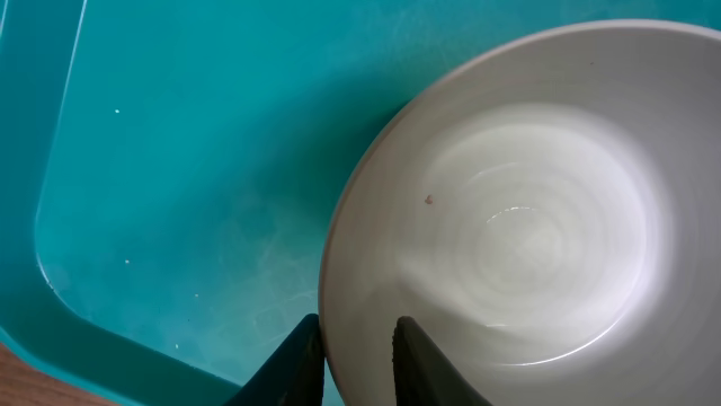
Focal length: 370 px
Let me know the depth of the point at 623,324.
4.7 inches

Tell me the distance between the point at 623,324 and the whitish bowl seen at 508,203.
2.2 inches

Is the point at 594,36 more remote from the camera than the point at 33,385? Reply YES or NO.
NO

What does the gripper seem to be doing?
Grasping a bowl by its rim

From the viewpoint of this shot, is the whitish bowl seen at 508,203 under 9.9 inches away? Reply YES or NO.
YES

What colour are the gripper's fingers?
Black

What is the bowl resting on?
A teal tray

